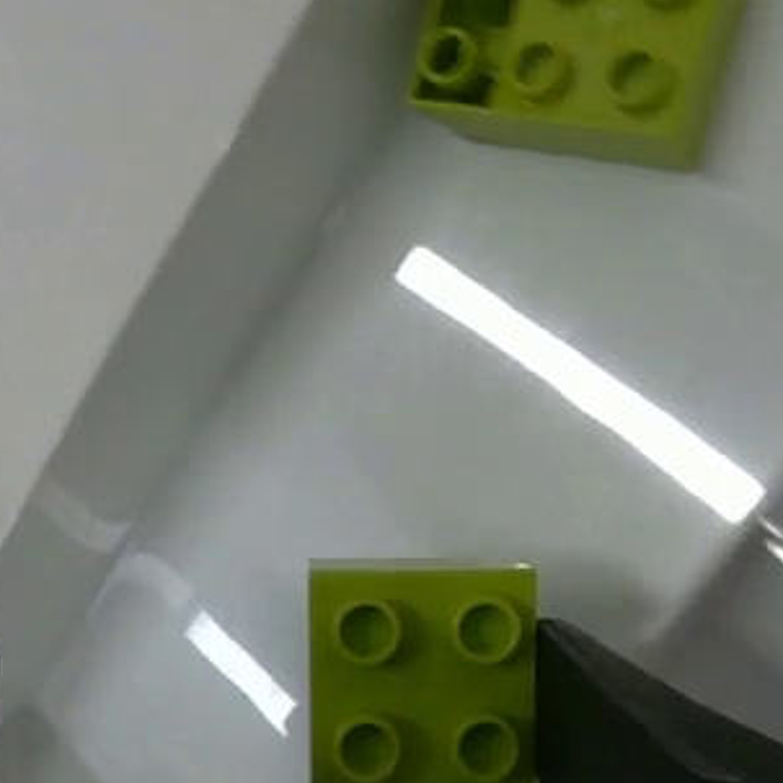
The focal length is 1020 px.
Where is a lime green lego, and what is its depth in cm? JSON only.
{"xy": [577, 40], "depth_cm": 16.1}
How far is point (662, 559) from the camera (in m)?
0.173
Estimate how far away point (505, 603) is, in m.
0.140
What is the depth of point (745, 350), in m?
0.166
